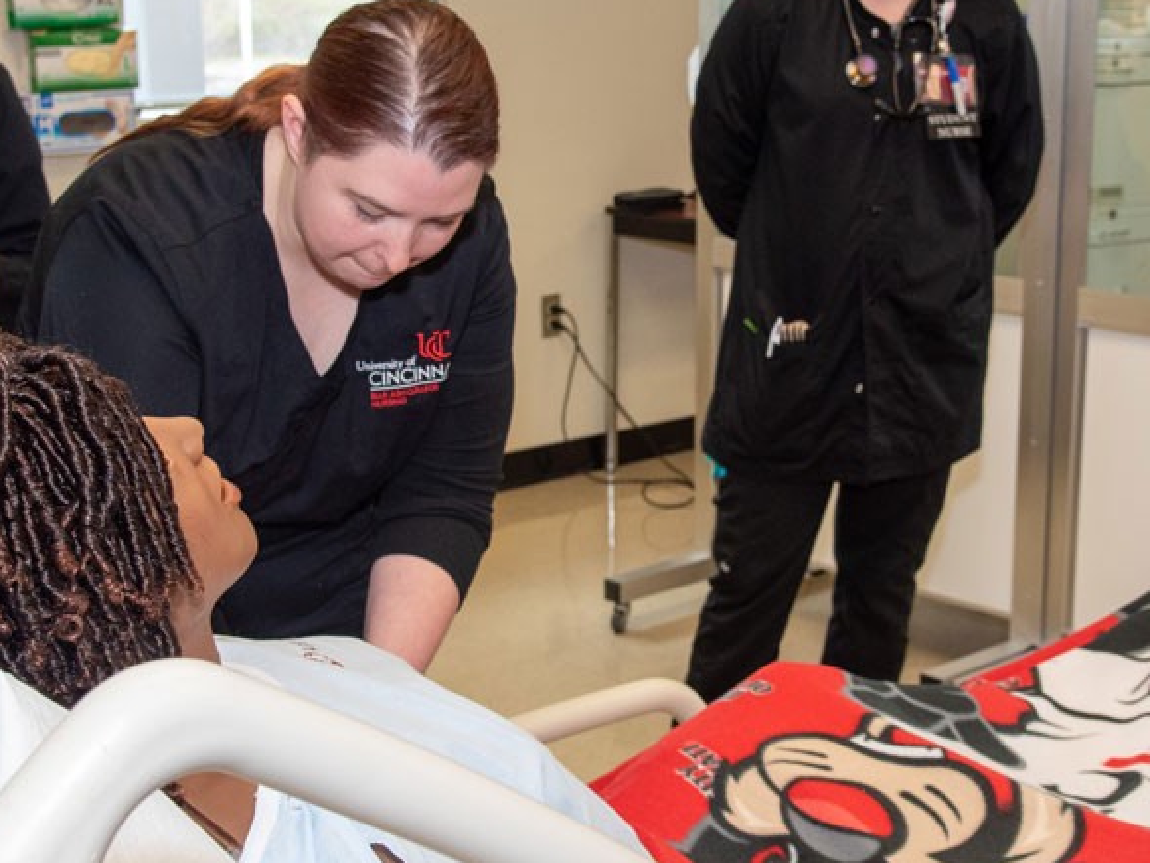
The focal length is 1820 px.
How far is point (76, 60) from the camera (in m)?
3.701
